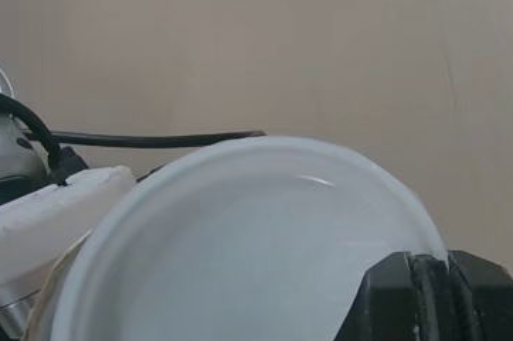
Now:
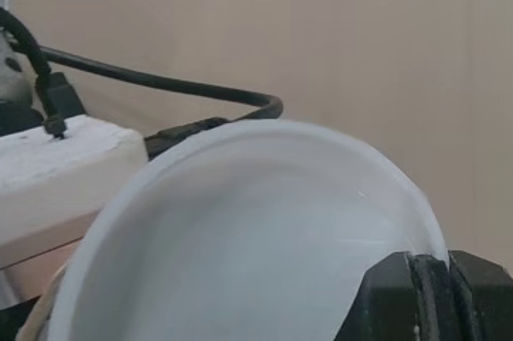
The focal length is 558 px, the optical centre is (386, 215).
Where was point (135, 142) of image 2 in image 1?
[124, 174]
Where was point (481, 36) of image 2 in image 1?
[456, 46]
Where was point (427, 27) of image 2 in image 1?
[402, 49]
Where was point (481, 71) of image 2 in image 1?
[462, 78]
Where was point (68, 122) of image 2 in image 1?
[72, 175]
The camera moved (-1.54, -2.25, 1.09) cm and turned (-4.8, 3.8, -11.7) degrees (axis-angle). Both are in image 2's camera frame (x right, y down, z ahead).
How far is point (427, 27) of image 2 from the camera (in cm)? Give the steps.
Match in image 1: (402, 49)
Lens distortion: small
Corrected for the turn = (402, 49) rotated by (4.8, -3.8, 11.7) degrees = (404, 0)
Parallax in y = 0 - 27 = -27 px
Pixels from centre = 0 - 215 = -215 px
Depth = (focal length · move down - pixels from centre · move ahead) / parallax = (558 · (-2.25) - (-215) · 1.09) / (-27) = (-1255.5 - (-234.35)) / (-27) = -1021.15 / (-27) = 37.8 cm
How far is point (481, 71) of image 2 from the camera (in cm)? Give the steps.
Match in image 1: (462, 78)
Lens distortion: small
Corrected for the turn = (462, 78) rotated by (4.8, -3.8, 11.7) degrees = (457, 44)
Parallax in y = 44 - 71 = -27 px
Pixels from centre = 44 - 215 = -171 px
Depth = (focal length · move down - pixels from centre · move ahead) / parallax = (558 · (-2.25) - (-171) · 1.09) / (-27) = (-1255.5 - (-186.39)) / (-27) = -1069.11 / (-27) = 39.6 cm
